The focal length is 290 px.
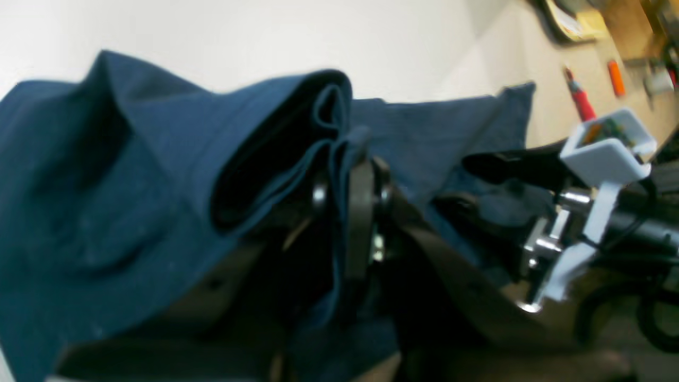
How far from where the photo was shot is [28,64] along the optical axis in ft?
0.479

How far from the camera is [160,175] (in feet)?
0.469

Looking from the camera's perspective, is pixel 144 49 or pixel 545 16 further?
pixel 545 16

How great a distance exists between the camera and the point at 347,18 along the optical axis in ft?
0.837

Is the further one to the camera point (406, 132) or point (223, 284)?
point (406, 132)

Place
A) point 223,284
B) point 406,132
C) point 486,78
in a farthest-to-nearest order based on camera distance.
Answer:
point 486,78 > point 406,132 > point 223,284

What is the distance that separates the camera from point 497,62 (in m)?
0.356

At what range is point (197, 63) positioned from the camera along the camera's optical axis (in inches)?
7.36

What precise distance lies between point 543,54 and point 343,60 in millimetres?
354

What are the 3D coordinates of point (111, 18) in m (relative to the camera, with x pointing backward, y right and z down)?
(-0.169, -0.139, -0.105)

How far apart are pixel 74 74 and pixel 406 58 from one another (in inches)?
9.93

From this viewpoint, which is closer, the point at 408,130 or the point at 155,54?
the point at 155,54

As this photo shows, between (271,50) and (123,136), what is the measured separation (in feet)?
0.396

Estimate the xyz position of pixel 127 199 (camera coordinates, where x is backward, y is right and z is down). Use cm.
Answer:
(-13.8, -10.5, 0.2)

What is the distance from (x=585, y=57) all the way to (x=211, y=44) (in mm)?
605

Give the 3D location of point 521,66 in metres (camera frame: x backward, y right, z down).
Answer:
(-0.383, 0.236, -0.171)

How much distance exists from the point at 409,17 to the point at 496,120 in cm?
14.2

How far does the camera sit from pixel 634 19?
0.586 metres

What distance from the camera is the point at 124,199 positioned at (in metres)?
0.138

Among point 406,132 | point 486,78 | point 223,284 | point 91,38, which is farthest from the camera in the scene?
point 486,78

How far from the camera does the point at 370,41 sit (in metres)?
0.263

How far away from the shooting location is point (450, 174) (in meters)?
0.249

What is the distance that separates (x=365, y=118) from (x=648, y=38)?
0.777m
